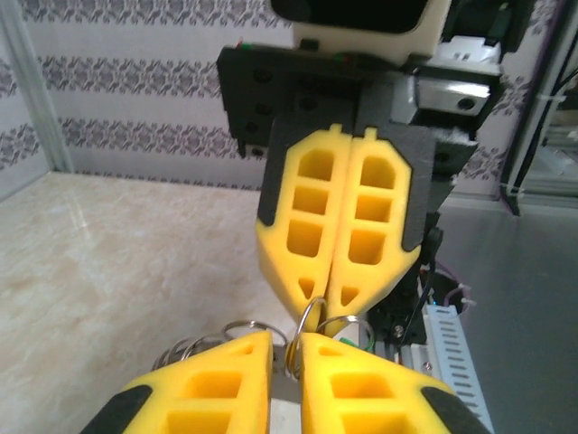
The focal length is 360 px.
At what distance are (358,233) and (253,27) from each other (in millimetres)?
651

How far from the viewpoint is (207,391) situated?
74 millimetres

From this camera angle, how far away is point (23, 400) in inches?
14.36

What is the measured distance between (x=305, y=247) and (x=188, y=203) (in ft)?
2.03

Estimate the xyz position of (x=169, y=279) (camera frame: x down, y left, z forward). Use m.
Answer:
(0.087, 0.166, 0.519)

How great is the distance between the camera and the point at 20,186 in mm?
764

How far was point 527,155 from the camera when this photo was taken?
650 millimetres

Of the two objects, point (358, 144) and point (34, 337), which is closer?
point (358, 144)

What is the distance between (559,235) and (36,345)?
32.22 inches

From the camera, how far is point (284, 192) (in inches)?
4.39

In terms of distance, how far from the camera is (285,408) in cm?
36.1

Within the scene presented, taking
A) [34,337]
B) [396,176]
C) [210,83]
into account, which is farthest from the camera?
[210,83]

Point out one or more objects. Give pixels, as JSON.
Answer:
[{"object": "key", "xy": [351, 343]}]

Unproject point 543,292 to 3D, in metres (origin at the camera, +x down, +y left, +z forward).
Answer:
(0.103, -0.373, 0.503)

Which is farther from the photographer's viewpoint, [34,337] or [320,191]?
[34,337]

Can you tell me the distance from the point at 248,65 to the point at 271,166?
0.04 metres

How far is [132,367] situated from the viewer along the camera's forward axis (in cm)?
39.8

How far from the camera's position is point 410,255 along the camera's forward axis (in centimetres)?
10.8
